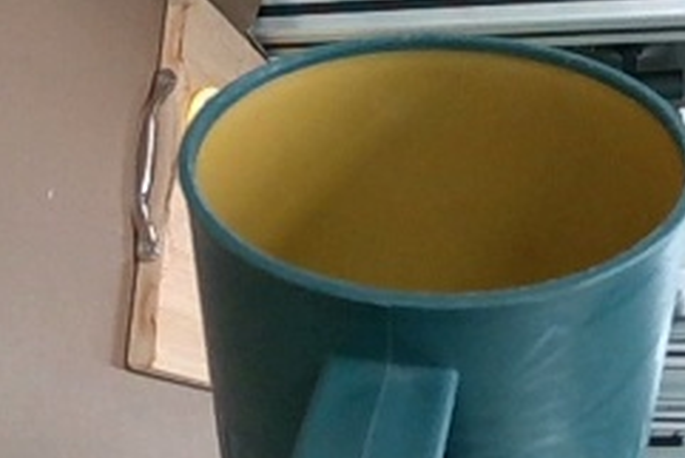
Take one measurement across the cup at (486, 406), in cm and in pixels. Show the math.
Physical size ≈ 6.6 cm
Endpoints: (220, 445), (659, 382)
Size in the image = sqrt((659 - 220)^2 + (445 - 382)^2) = 443 px
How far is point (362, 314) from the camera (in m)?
0.137
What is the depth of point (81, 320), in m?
0.572
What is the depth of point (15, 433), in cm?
51.2
